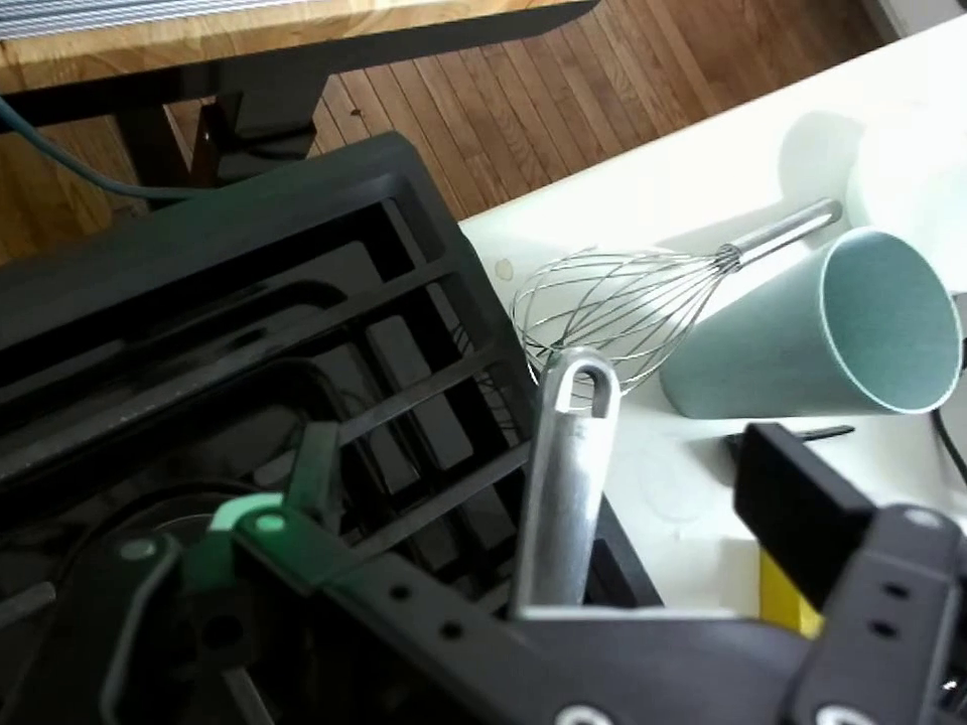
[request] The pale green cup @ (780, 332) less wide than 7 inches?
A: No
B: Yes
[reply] B: Yes
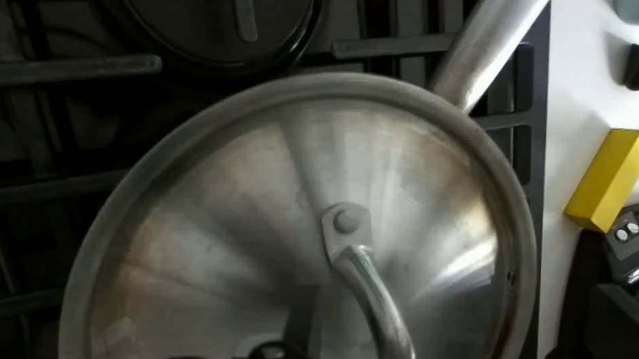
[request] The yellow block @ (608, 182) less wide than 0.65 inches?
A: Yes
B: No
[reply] B: No
